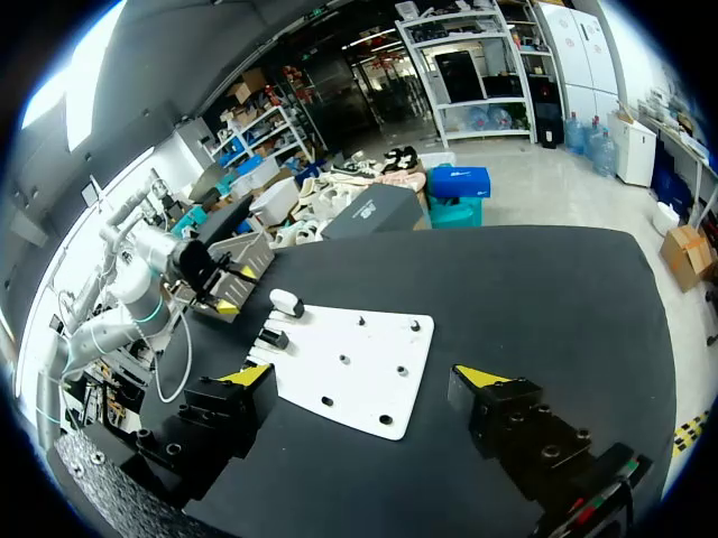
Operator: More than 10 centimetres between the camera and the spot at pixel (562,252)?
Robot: yes
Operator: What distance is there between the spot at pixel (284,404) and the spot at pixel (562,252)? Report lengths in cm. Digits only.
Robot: 47.2
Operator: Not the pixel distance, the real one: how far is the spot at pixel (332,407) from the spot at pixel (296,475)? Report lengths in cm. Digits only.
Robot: 11.1
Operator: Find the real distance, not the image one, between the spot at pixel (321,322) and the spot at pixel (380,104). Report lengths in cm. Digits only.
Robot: 408.8
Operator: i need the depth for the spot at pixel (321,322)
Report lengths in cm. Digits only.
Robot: 36.1
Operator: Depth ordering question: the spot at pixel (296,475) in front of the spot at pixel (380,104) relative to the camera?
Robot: yes
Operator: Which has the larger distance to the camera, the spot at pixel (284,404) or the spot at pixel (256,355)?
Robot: spot at pixel (256,355)
